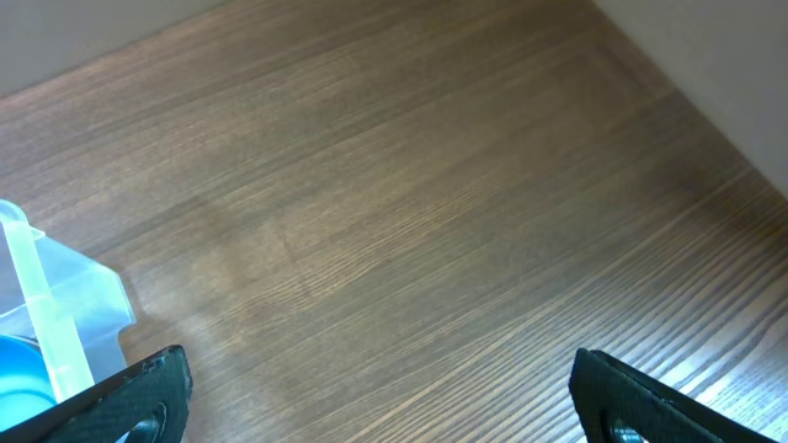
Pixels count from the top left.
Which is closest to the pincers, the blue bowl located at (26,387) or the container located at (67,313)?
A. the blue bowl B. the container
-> B.
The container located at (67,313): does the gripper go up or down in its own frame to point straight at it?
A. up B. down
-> B.
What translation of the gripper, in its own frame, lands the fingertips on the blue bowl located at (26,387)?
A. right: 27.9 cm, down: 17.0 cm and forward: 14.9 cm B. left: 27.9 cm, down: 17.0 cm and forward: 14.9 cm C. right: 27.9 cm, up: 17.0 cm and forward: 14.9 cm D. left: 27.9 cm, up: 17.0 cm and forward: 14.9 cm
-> B.
